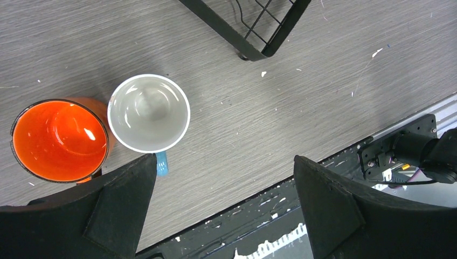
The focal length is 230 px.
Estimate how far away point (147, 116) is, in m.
0.334
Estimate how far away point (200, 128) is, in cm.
36.3
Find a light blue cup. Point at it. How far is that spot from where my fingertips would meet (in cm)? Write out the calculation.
Where the fingertips would meet: at (224, 159), depth ~ 14.9 cm
Light blue cup: at (148, 104), depth ~ 33.2 cm
Ahead = object depth - fingertip depth = 33.2 - 14.9 = 18.3 cm
Right of the fingertips ~ -11.1 cm
Down from the fingertips ~ -5.5 cm
Straight-line distance = sqrt(ahead**2 + right**2 + down**2) = sqrt(18.3**2 + (-11.1)**2 + (-5.5)**2) = 22.1 cm
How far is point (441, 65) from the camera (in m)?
0.483
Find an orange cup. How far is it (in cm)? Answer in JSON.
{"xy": [62, 142], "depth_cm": 30.6}
